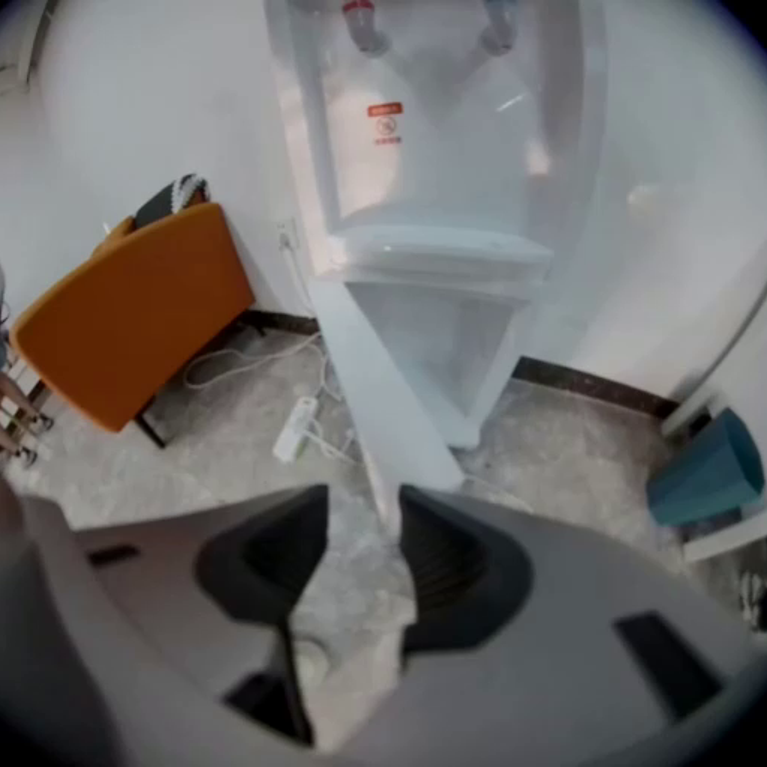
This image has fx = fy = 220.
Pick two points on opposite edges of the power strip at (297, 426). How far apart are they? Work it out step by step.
Real span ≈ 19.0 cm
Endpoints: (281, 460), (312, 397)
Span in pixels = sqrt((312 - 281)^2 + (460 - 397)^2) = 70 px
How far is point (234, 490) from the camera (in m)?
0.492
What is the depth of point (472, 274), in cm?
19.9
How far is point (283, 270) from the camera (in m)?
0.676
